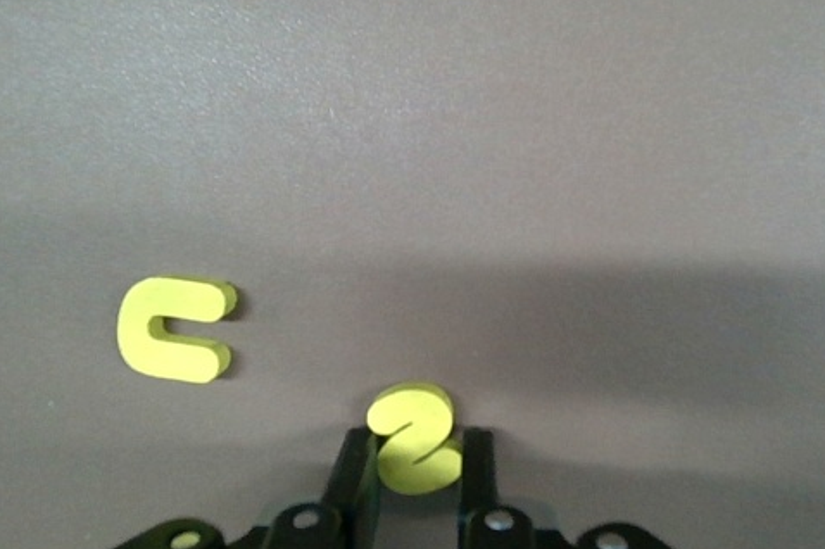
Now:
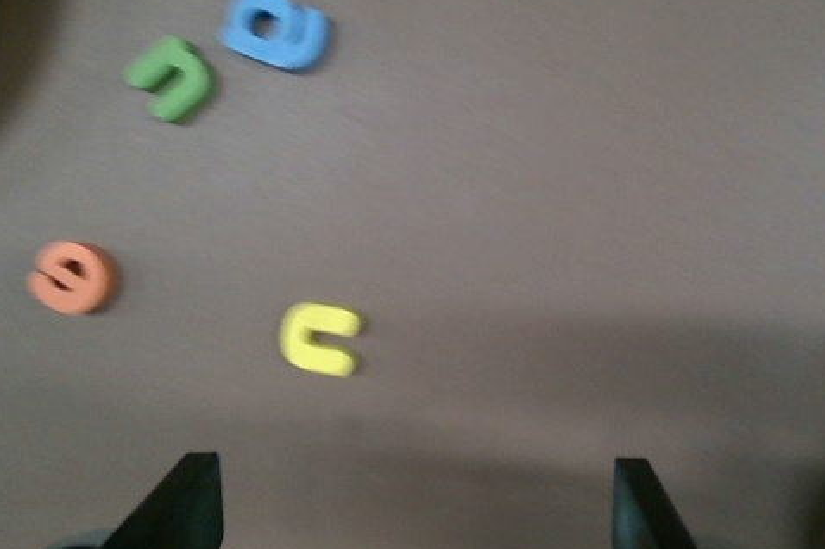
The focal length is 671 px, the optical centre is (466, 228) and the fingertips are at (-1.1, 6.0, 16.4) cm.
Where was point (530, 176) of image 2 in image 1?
[488, 78]
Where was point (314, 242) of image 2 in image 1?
[163, 182]
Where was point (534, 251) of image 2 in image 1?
[494, 189]
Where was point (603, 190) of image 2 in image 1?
[595, 99]
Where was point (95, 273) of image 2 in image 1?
out of view
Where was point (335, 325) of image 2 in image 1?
[196, 307]
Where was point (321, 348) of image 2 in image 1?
[175, 343]
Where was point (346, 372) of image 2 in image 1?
[212, 375]
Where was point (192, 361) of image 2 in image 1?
out of view
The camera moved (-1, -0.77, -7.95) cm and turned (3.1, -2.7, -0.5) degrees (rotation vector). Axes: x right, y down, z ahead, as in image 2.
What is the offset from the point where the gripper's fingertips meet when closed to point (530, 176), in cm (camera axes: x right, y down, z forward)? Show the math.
Same point in image 1: (488, 78)
Lens distortion: small
Without the rotation = (488, 78) rotated by (-3.1, 2.7, 0.5) degrees = (520, 116)
Parallax in y = 116 - 176 = -60 px
Pixels from centre = 116 - 228 = -112 px
Depth = (focal length * move down - pixels from centre * move ahead) / parallax = (671 * (-0.77) - (-112) * (-7.95)) / (-60) = (-516.67 - 890.4) / (-60) = -1407.07 / (-60) = 23.5 cm
Right of the camera = (x - centre x) * depth / focal length = (530 - 466) * 23.5 / 671 = 2.2 cm
Down from the camera = (y - centre y) * depth / focal length = (176 - 228) * 23.5 / 671 = -1.8 cm
Offset = (right, down, depth) - fingertips = (2.2, -1.8, 23.5) - (-1.1, 6.0, 16.4) = (3.3, -7.8, 7.1) cm
Between the fingers? no
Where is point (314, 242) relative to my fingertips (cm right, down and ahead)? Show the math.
Same point in image 1: (163, 182)
Lens distortion: small
Without the rotation = (163, 182) rotated by (-3.1, 2.7, 0.5) degrees = (201, 216)
Parallax in x = 201 - 314 = -113 px
Pixels from centre = 201 - 466 = -265 px
Depth = (focal length * move right - pixels from centre * move ahead) / parallax = (671 * (-1) - (-265) * (-7.95)) / (-113) = (-671 - 2106.75) / (-113) = -2777.75 / (-113) = 24.6 cm
Right of the camera = (x - centre x) * depth / focal length = (314 - 466) * 24.6 / 671 = -5.6 cm
Down from the camera = (y - centre y) * depth / focal length = (242 - 228) * 24.6 / 671 = 0.5 cm
Offset = (right, down, depth) - fingertips = (-5.6, 0.5, 24.6) - (-1.1, 6.0, 16.4) = (-4.5, -5.5, 8.2) cm
Between the fingers? no
